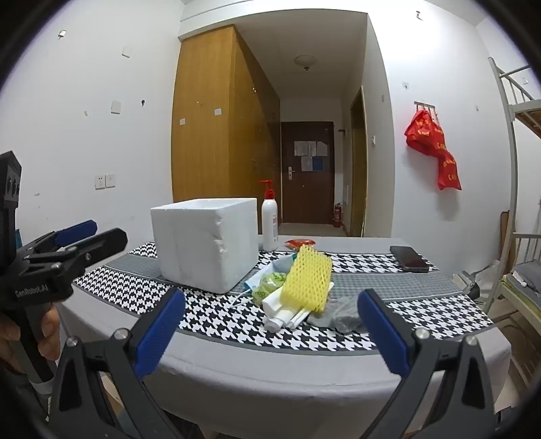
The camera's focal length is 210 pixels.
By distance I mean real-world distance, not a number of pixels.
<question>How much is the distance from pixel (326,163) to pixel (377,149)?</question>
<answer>~2.24 m.</answer>
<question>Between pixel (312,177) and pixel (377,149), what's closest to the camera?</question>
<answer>Pixel (377,149).</answer>
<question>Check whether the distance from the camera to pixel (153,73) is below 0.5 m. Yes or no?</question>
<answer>No.</answer>
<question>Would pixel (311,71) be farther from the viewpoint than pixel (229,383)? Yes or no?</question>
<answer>Yes.</answer>
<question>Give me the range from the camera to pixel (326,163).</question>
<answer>~3.76 m.</answer>
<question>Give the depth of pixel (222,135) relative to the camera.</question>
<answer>~1.53 m.</answer>
